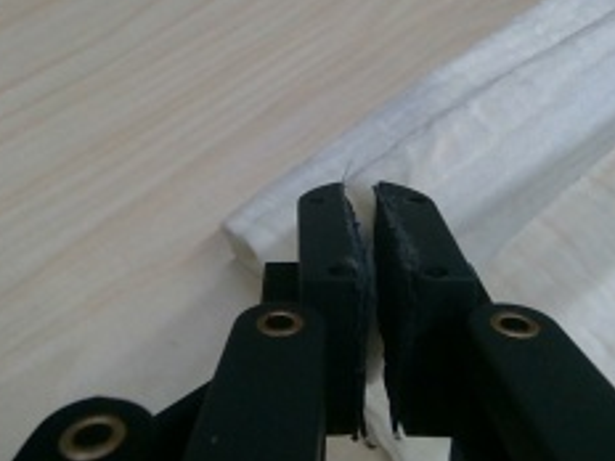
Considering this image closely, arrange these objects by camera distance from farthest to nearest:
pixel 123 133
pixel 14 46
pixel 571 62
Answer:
1. pixel 14 46
2. pixel 123 133
3. pixel 571 62

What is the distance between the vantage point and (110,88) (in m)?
0.222

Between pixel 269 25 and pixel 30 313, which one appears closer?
pixel 30 313

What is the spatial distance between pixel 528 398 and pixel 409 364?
0.022 m

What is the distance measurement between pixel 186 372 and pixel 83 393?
29 millimetres

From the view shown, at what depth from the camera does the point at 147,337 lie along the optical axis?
173 millimetres

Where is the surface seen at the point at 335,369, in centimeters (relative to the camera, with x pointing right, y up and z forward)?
(0.4, -1.9, 8.0)

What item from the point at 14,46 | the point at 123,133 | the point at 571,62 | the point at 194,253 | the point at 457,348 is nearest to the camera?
the point at 457,348

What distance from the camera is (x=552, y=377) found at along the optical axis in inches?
2.50

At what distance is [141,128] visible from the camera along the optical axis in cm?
21.2

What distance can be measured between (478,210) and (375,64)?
10.9 cm

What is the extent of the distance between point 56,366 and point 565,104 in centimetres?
16.0

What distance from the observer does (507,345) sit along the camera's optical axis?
0.227 feet

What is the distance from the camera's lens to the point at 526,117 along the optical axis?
0.479ft

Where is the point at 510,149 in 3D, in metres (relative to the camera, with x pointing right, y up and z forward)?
(0.050, 0.020, 0.141)

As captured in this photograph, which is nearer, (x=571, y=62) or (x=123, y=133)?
(x=571, y=62)

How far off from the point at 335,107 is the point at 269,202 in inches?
1.99

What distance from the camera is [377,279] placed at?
0.098 m

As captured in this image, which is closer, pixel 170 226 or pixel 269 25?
pixel 170 226

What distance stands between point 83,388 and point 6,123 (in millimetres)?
109

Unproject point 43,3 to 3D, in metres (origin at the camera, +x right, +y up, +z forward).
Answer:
(-0.116, 0.100, 0.247)

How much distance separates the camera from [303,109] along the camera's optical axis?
0.215 metres

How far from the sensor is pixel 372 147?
0.666 feet
